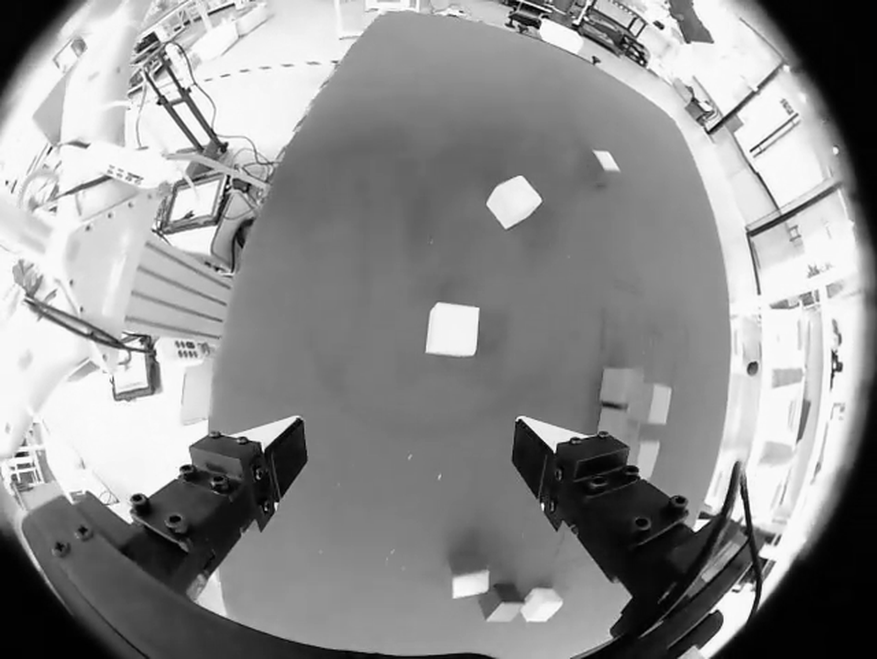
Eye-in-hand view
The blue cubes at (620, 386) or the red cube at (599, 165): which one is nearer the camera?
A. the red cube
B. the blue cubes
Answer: B
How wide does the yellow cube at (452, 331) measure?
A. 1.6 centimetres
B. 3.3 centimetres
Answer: B
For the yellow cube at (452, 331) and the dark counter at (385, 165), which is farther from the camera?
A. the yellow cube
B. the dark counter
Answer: B
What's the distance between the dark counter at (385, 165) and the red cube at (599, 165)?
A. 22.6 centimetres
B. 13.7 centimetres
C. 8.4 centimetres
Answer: A
